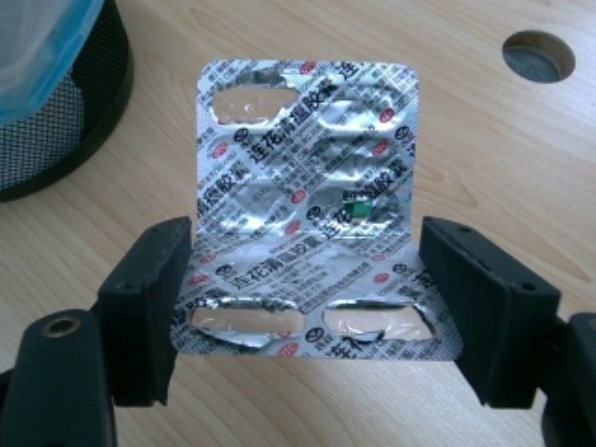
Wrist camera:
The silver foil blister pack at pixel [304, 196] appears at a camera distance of 9.4 centimetres.
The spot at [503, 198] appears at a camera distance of 25.4 centimetres.
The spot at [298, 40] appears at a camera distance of 29.9 centimetres.
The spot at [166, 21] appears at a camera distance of 30.4 centimetres.
